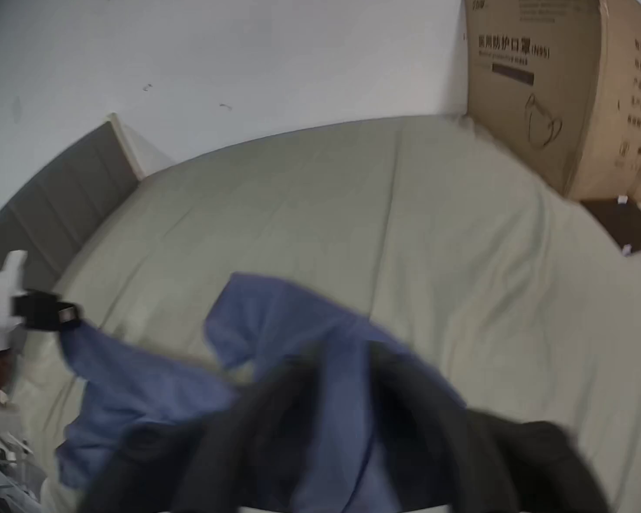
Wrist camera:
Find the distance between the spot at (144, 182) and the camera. 94.7 centimetres or so.
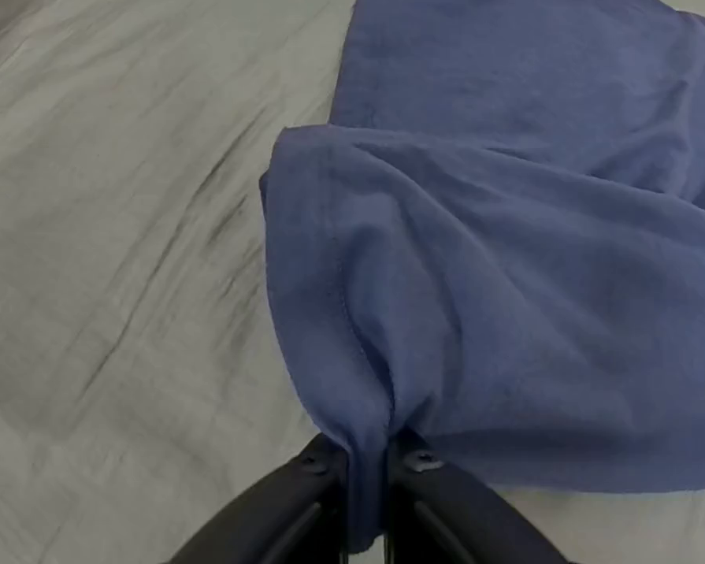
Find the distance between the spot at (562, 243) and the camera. 15.9 centimetres or so.
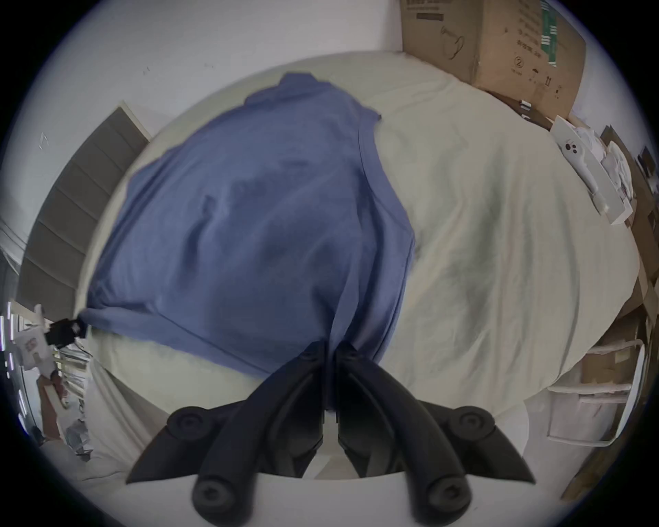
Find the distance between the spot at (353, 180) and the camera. 17.1 centimetres or so.
